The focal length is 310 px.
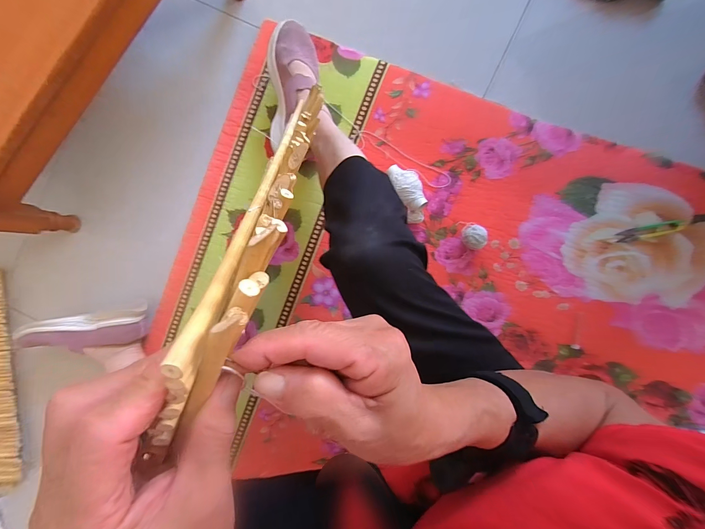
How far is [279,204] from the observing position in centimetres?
20.9

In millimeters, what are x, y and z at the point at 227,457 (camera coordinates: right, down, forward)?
(-64, 99, 160)

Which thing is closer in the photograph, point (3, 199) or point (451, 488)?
point (451, 488)

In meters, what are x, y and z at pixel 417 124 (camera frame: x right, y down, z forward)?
(0.144, -0.311, 0.690)

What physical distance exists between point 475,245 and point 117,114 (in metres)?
0.846

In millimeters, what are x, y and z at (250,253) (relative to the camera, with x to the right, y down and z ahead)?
(-50, -6, 153)

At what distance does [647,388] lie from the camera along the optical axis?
2.344ft

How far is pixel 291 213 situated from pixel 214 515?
23.02 inches

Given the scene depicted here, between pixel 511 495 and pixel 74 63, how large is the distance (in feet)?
2.592

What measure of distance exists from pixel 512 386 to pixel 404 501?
0.176 m

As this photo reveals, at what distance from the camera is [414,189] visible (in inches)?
24.31

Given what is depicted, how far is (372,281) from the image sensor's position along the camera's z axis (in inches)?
12.22

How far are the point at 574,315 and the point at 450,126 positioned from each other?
1.657 ft

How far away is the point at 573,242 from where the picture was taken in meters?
0.705

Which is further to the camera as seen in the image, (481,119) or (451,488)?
(481,119)

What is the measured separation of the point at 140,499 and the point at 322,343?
0.340 feet

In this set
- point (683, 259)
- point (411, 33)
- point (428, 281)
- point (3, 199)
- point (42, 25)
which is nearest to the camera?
point (428, 281)

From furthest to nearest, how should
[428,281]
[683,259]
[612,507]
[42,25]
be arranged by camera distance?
[683,259] > [42,25] > [428,281] > [612,507]

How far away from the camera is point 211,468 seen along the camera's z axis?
0.506 feet

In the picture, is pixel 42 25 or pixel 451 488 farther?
pixel 42 25

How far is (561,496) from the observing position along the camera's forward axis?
21.8 centimetres

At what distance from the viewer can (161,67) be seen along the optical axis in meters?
0.705

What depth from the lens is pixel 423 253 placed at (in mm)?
359
